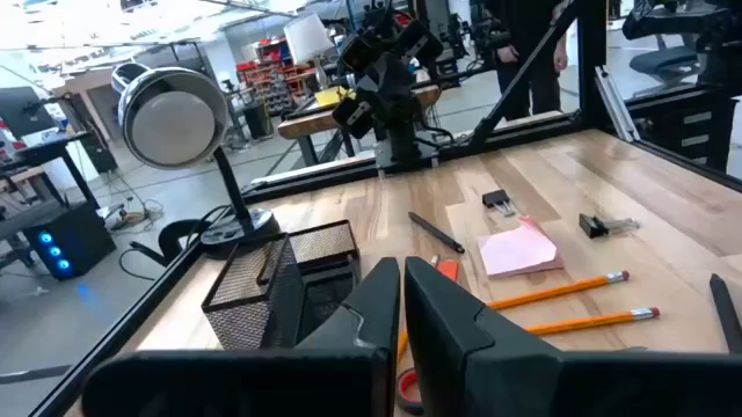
Q1. Packing a shelf left to right in the order shown in the photo, does the pencil at (638,314) go in after or before the black pen at (434,231)? Format: JSON
A1. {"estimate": "after"}

Q2. Would moving the pencil at (638,314) a bit to the left, as the camera sees it, bring it sideways closer to the black pen at (434,231)? Format: JSON
A2. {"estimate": "yes"}

